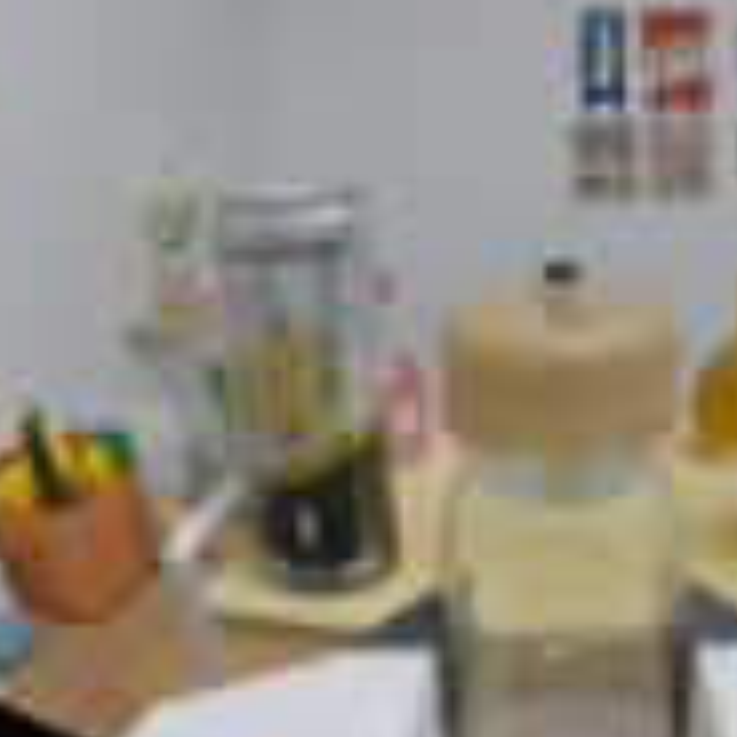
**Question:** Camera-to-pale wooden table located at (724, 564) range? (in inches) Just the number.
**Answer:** 9.2

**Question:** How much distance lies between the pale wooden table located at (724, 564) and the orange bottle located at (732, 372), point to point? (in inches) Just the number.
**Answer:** 4.3

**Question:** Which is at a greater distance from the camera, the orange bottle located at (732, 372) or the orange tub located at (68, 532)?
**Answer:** orange tub

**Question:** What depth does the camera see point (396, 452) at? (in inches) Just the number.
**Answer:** 13.8

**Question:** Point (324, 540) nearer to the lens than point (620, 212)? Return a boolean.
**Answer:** True

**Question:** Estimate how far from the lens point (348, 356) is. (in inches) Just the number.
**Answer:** 8.9

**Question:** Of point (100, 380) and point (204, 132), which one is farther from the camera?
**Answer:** point (204, 132)

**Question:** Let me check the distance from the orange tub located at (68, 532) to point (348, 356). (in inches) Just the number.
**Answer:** 23.8

